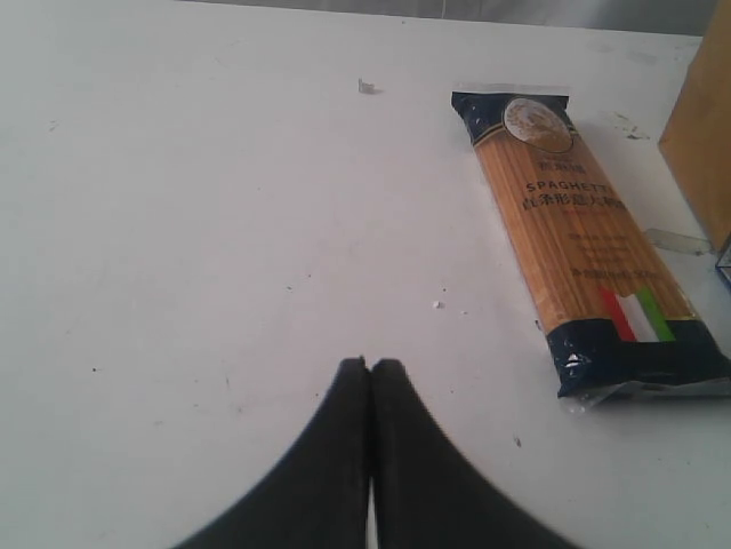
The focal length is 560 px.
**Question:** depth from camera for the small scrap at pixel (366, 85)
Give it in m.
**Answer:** It's roughly 0.580 m from the lens.

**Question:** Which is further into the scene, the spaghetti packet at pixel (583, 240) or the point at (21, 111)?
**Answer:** the point at (21, 111)

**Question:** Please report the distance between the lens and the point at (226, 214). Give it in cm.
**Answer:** It's roughly 40.4 cm from the lens.

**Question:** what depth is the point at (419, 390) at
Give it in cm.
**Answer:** The point at (419, 390) sits about 30.5 cm away.

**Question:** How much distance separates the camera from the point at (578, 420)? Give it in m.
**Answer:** Around 0.301 m.

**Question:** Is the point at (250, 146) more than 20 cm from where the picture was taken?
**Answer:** yes

